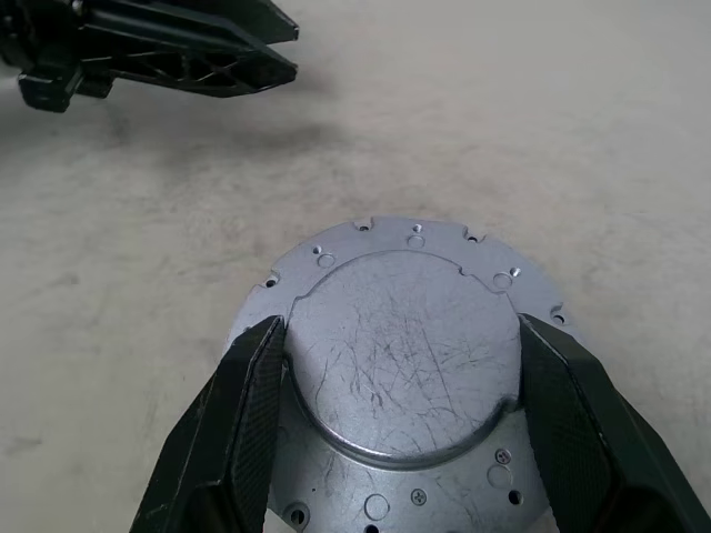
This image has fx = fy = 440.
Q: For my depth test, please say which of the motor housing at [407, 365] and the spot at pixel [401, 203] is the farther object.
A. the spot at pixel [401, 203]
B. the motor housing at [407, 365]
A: A
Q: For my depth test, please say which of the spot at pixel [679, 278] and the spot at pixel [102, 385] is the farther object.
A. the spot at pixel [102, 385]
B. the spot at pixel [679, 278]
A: B
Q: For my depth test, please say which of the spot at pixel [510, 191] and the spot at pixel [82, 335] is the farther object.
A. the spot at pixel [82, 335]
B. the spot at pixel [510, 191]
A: B
